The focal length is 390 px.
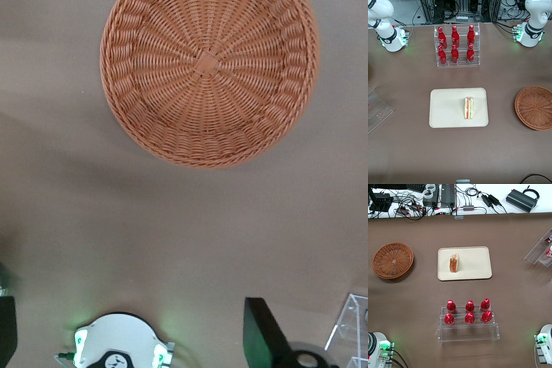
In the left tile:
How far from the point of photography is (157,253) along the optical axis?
71.2 cm

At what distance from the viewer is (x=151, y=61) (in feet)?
1.872

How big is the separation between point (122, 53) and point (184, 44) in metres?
0.091

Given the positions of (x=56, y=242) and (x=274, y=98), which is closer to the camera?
(x=274, y=98)

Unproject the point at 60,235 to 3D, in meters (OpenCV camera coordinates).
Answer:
(-0.228, 0.095, 0.703)

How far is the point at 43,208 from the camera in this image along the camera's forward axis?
0.682m

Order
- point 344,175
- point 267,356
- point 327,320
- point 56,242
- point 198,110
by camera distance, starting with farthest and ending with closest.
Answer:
point 327,320 → point 56,242 → point 344,175 → point 198,110 → point 267,356

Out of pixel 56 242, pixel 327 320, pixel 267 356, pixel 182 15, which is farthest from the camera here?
pixel 327 320

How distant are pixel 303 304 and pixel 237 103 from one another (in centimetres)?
40.8

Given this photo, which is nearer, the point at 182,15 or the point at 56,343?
the point at 182,15

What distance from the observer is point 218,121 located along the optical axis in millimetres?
601

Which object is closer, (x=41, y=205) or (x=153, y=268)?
(x=41, y=205)

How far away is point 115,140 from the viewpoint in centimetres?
62.9

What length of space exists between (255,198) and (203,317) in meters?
0.271

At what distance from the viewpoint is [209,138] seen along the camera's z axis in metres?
0.606

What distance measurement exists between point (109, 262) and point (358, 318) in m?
0.481

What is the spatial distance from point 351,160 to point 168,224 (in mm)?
319

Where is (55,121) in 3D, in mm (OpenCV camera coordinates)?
(-210, -102, 620)

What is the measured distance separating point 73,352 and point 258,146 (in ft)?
1.929

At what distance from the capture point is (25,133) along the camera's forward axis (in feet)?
2.062

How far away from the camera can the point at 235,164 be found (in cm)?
58.0

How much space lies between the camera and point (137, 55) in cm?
56.6

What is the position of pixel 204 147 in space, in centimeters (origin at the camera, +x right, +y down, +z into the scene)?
(3.1, -5.6, 60.0)
